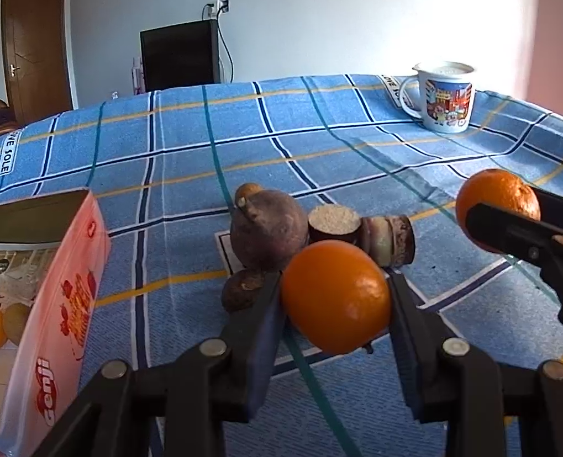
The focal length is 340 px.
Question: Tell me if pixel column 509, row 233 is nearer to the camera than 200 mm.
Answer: Yes.

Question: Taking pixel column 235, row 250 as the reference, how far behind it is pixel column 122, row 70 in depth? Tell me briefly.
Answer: Approximately 2240 mm.

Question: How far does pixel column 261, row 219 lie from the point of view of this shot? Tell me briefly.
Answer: Somewhere near 189 mm.

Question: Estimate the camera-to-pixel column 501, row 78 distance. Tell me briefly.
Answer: The depth is 887 mm.

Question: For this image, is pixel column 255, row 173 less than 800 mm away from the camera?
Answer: Yes.

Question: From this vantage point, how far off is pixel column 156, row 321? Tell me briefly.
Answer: That's 176 mm.

